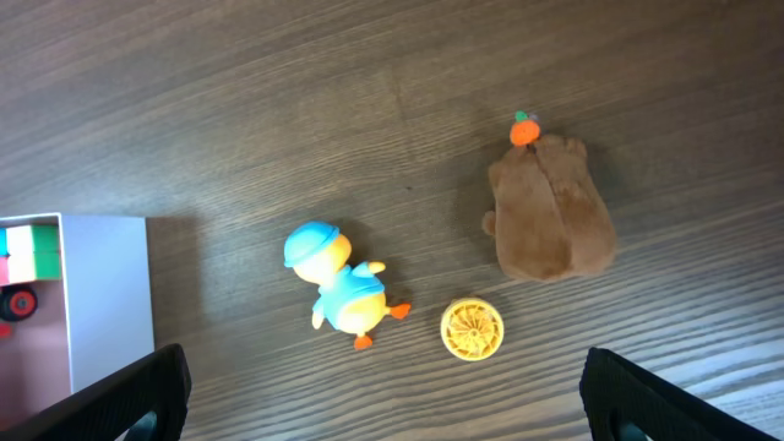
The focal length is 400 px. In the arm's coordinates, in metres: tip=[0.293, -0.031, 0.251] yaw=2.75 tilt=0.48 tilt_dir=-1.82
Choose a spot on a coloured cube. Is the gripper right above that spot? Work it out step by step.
Coloured cube: at (31, 238)
Spot straight below the gripper: (412, 271)
Gap right in the picture ≈ -0.329 m
Gap up in the picture ≈ 0.029 m
Picture right, in the arm's axes = (cos(yaw), sin(yaw)) = (cos(2.75), sin(2.75)) = (-0.924, 0.382)
Picture up, in the arm's axes = (-sin(yaw), cos(yaw)) = (-0.382, -0.924)
Move = gap right × picture right + gap up × picture up = -0.329 × (-0.924, 0.382) + 0.029 × (-0.382, -0.924) = (0.293, -0.152) m
Target = tip + move = (0.293, -0.031) + (0.293, -0.152) = (0.586, -0.183) m
Length of the move = √(0.293² + (-0.152)²) = 0.330 m
Lined up (within 0.02 m)? 0.330 ≥ 0.02, so no
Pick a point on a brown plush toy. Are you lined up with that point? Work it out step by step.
Brown plush toy: at (548, 224)
Spot straight below the gripper: (412, 271)
Gap right in the picture ≈ 0.093 m
Gap up in the picture ≈ 0.039 m
Picture right, in the arm's axes = (cos(yaw), sin(yaw)) = (cos(2.75), sin(2.75)) = (-0.924, 0.382)
Picture up, in the arm's axes = (-sin(yaw), cos(yaw)) = (-0.382, -0.924)
Move = gap right × picture right + gap up × picture up = 0.093 × (-0.924, 0.382) + 0.039 × (-0.382, -0.924) = (-0.101, -0.001) m
Target = tip + move = (0.293, -0.031) + (-0.101, -0.001) = (0.192, -0.032) m
Length of the move = √((-0.101)² + (-0.001)²) = 0.101 m
Lined up (within 0.02 m)? 0.101 ≥ 0.02, so no
